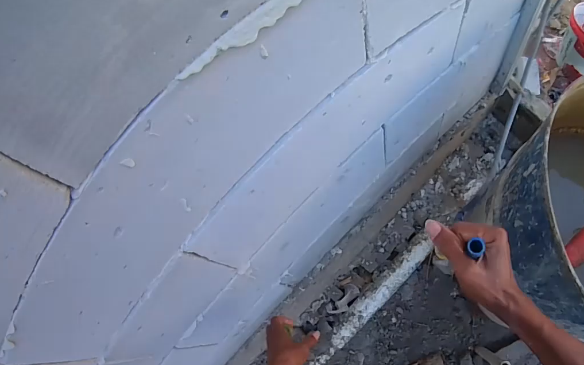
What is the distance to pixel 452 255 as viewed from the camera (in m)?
0.319

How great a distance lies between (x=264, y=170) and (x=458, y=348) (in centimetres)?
104.7

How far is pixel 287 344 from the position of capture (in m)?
0.546

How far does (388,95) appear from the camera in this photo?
0.595 meters

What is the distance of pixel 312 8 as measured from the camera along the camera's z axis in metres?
0.337

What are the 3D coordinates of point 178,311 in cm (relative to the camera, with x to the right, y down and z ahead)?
(-20.8, 21.0, 56.6)

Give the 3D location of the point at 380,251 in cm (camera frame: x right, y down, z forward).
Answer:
(31.5, 24.8, 122.6)

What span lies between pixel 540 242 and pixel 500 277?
26.4 cm

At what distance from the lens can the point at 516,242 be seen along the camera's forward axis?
1.876 feet

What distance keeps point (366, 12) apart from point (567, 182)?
0.742 metres

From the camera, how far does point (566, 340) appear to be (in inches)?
9.73

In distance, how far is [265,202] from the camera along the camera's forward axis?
547mm

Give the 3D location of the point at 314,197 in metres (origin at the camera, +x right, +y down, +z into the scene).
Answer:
(0.043, 0.028, 0.680)

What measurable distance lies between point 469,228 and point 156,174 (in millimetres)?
329

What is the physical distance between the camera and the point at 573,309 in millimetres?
426

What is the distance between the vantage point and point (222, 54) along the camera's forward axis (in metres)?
0.304
